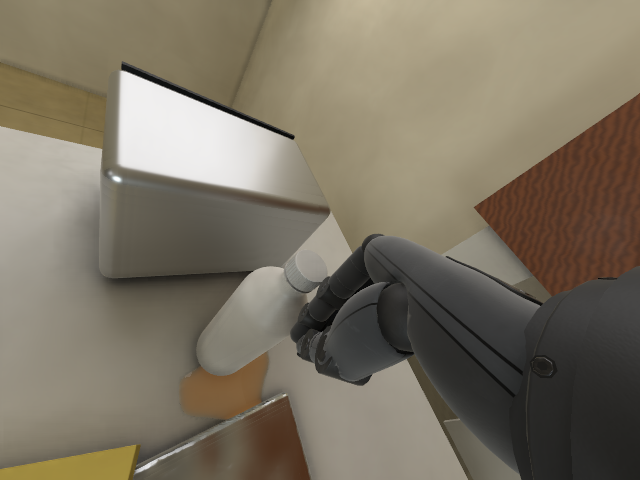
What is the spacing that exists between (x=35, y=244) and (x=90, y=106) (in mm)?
1942

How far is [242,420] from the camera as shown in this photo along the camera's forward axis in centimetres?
26.8

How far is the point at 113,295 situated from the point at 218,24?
6.622 feet

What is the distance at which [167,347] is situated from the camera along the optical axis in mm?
279

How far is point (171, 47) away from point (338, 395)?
7.230 ft

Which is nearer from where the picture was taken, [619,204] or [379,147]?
[619,204]

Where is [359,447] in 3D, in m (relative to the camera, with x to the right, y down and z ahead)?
(0.059, 0.309, 0.342)

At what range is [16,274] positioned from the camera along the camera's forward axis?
0.793ft

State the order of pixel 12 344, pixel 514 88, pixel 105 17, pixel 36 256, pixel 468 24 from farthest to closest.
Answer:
pixel 105 17
pixel 468 24
pixel 514 88
pixel 36 256
pixel 12 344

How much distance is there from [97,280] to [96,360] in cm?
9.3

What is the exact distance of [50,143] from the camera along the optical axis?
340 mm

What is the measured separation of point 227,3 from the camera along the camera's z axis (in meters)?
1.476

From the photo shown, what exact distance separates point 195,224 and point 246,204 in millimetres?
60

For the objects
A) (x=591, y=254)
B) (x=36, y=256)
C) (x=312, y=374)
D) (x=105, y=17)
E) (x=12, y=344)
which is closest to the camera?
(x=12, y=344)

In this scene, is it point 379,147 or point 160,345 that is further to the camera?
point 379,147

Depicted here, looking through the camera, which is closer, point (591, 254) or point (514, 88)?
point (591, 254)

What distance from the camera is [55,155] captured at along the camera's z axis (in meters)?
0.334

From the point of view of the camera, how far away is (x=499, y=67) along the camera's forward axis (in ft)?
1.994

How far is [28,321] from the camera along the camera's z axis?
0.746ft

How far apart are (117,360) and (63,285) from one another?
0.347 feet

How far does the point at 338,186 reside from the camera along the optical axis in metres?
1.021

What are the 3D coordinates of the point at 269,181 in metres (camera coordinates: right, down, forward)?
(-0.064, -0.075, 0.292)

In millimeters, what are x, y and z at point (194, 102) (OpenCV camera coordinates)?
(-163, -179, 298)
